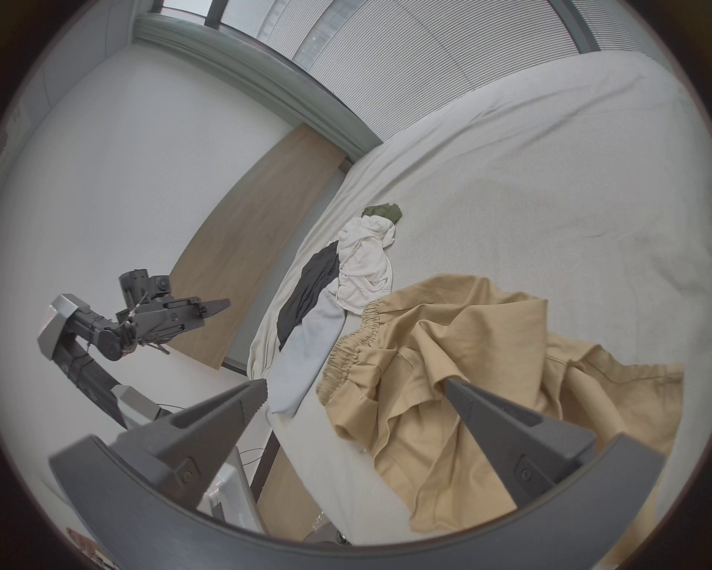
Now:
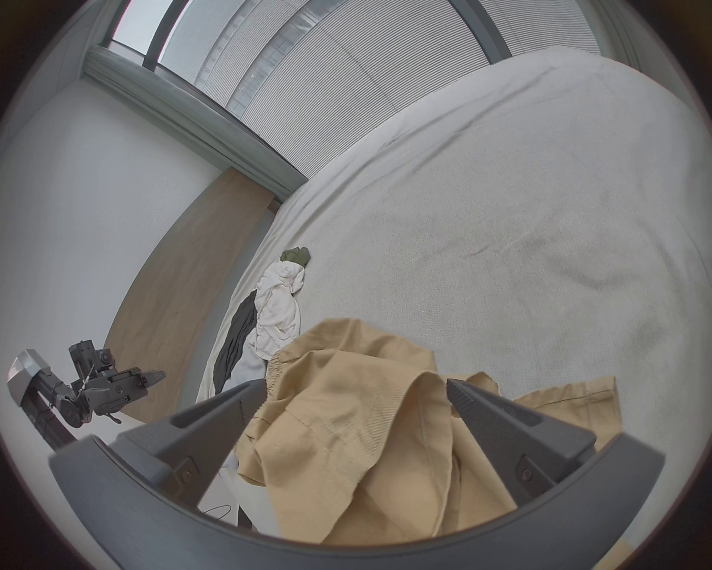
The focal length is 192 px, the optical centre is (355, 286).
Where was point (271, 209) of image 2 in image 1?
[341, 169]
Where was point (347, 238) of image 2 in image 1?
[451, 200]
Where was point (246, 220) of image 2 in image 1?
[317, 177]
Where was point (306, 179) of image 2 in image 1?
[380, 142]
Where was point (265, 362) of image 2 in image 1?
[345, 312]
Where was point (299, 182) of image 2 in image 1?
[373, 143]
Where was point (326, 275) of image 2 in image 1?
[426, 233]
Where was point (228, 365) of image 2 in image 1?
[299, 312]
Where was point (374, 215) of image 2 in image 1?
[482, 181]
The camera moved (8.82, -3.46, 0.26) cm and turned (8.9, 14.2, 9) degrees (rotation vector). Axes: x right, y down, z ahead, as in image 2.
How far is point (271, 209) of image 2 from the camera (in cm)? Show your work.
Same point in image 1: (341, 169)
Lens distortion: too large to triangulate
Depth by eye ≈ 130.5 cm
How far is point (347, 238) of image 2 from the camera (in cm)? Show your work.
Same point in image 1: (451, 200)
Lens distortion: too large to triangulate
Depth by eye ≈ 38.5 cm
